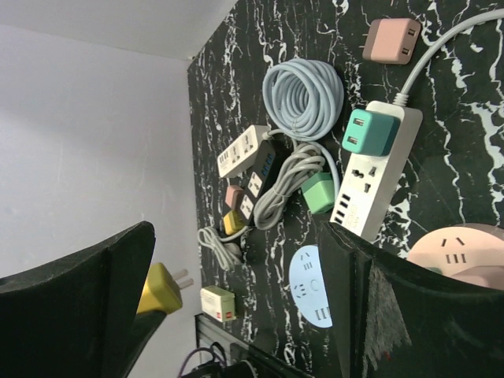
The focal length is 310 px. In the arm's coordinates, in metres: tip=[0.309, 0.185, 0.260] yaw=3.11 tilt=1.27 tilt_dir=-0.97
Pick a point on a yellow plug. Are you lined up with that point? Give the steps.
Yellow plug: pixel (161, 295)
Going straight down, the gripper lands at: (482, 212)
Gap right in the image ≈ -0.111 m
Gap up in the image ≈ -0.065 m
Image right, in the arm's axes = (cos(yaw), sin(yaw)) = (cos(3.11), sin(3.11)) = (-1.000, 0.032)
Image up, in the arm's axes = (-sin(yaw), cos(yaw)) = (-0.032, -1.000)
Move = gap right × image right + gap up × image up = -0.111 × (-1.000, 0.032) + (-0.065) × (-0.032, -1.000) = (0.113, 0.061) m
Target = tip + move = (0.309, 0.185) + (0.113, 0.061) = (0.422, 0.246) m
Length of the move = √(0.113² + 0.061²) = 0.128 m
Lined up (within 0.02 m)? 0.128 ≥ 0.02, so no
